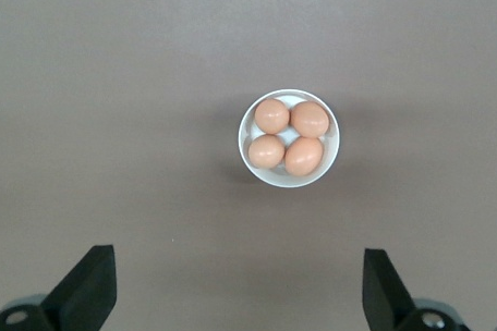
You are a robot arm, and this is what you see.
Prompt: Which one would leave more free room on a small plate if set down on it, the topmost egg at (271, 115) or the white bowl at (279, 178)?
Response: The topmost egg.

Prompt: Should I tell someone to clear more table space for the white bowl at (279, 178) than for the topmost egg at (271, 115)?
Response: Yes.

